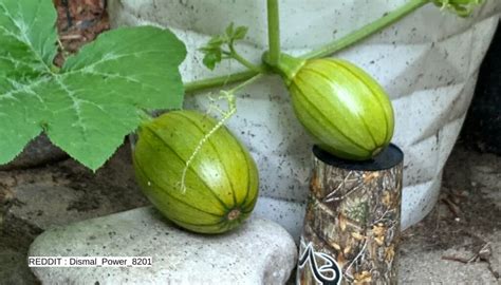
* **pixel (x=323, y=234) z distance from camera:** 1.61m
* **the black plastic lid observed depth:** 1.59m
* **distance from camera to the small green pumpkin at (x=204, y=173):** 1.56m
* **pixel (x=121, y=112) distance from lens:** 1.42m
